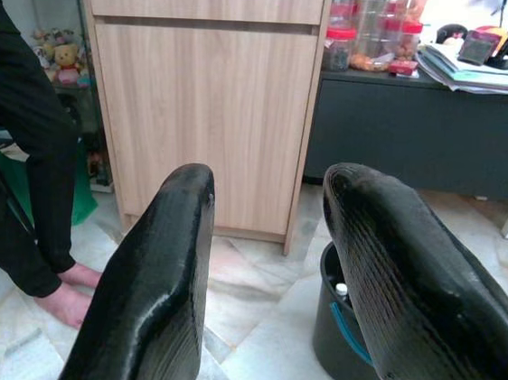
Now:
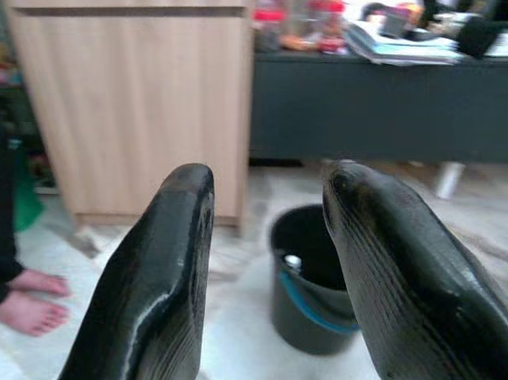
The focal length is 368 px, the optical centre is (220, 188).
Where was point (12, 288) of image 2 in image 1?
[62, 280]
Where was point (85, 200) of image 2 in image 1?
[136, 202]
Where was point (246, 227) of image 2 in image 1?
[293, 245]
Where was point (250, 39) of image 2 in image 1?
[320, 57]
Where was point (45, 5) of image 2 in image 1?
[123, 14]
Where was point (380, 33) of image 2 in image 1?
[460, 59]
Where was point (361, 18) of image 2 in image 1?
[436, 41]
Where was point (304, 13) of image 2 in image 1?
[376, 32]
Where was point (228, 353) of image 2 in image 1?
[264, 375]
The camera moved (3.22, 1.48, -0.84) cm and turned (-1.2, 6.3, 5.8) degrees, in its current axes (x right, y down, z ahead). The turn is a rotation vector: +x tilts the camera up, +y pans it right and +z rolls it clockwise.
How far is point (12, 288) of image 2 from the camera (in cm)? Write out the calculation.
In image 1: (62, 280)
Lens distortion: small
Corrected for the turn = (62, 280) rotated by (1.2, -6.3, -5.8) degrees = (23, 295)
Shift in x = 23 - 12 = 11 px
Pixels from centre = 23 - 220 = -197 px
Depth = (focal length * move right - pixels from centre * move ahead) / shift = (368 * 3.22 - (-197) * (-0.84)) / 11 = (1184.96 - 165.48) / 11 = 1019.48 / 11 = 92.7 cm
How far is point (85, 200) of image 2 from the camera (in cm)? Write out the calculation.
In image 1: (136, 202)
Lens distortion: small
Corrected for the turn = (136, 202) rotated by (1.2, -6.3, -5.8) degrees = (94, 205)
Shift in x = 94 - 85 = 9 px, too small to triangulate
Depth ≈ 112.0 cm
